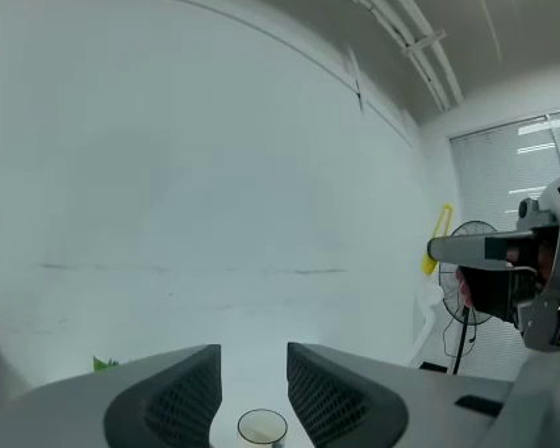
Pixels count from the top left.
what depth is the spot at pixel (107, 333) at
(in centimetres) Estimated at 33.3 cm.
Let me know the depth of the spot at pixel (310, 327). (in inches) Somewhere near 27.9 in.
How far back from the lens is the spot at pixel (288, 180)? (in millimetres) About 736 mm.
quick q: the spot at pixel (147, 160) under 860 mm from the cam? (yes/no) Yes
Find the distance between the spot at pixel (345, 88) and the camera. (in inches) Roughly 45.0 in from the viewpoint.
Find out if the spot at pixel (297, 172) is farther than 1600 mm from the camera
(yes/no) No
